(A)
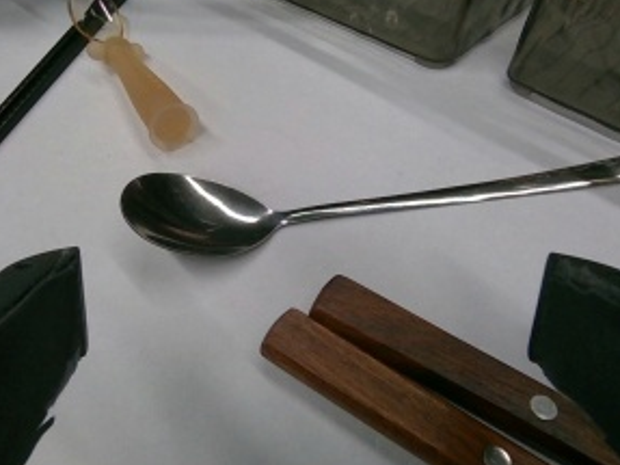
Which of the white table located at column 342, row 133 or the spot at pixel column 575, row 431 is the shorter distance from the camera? the spot at pixel column 575, row 431
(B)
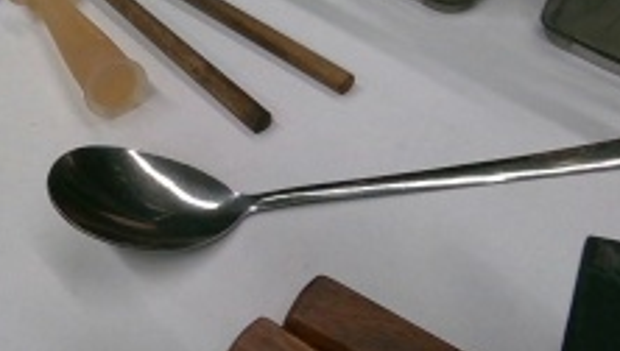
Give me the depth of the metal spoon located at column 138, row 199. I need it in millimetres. 149 millimetres
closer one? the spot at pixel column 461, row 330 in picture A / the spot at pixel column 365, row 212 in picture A the spot at pixel column 461, row 330 in picture A
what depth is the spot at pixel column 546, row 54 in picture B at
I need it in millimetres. 208 millimetres
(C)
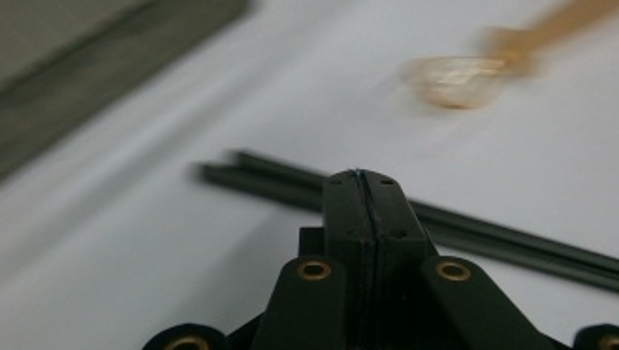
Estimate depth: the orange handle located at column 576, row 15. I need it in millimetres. 169 millimetres
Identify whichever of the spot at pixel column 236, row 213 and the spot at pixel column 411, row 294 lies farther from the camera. the spot at pixel column 236, row 213
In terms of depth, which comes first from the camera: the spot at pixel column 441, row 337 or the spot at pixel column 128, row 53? the spot at pixel column 441, row 337
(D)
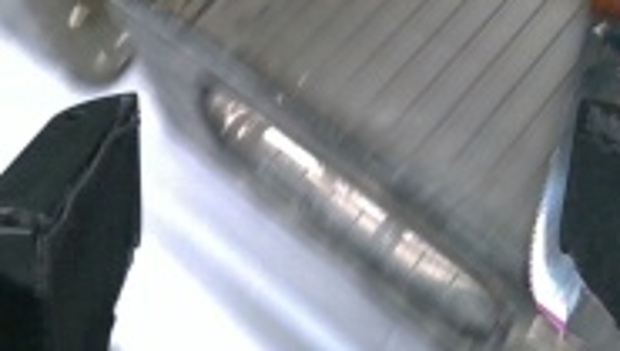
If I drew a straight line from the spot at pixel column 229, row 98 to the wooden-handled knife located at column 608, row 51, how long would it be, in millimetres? 128 millimetres
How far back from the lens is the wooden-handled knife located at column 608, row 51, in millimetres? 224 millimetres
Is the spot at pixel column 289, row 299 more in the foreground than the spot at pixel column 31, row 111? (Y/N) Y
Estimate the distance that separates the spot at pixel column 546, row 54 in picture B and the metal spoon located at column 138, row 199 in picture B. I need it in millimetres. 138 millimetres
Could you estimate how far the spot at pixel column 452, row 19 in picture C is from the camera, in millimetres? 180 millimetres
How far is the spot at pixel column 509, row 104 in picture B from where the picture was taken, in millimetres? 193 millimetres
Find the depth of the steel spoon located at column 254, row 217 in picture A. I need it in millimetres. 157 millimetres
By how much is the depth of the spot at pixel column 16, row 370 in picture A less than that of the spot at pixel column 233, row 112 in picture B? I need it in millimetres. 132 millimetres
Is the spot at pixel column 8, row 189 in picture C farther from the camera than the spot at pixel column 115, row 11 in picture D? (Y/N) N
